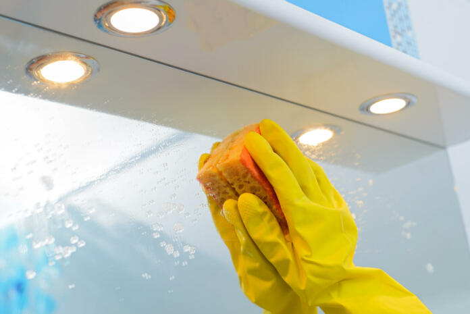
**Question:** I need to know: is the orange sponge @ <238, 175> nearer the camera than the point at <151, 198> is?
**Answer:** yep

**Question:** I need to know: is the point at <119, 3> nearer the camera than the point at <141, 202> is?
**Answer:** yep

**Question:** Tell me how far into the scene the point at <60, 144> sits, measured from the camera. (in centimeters)
**Answer:** 76.5

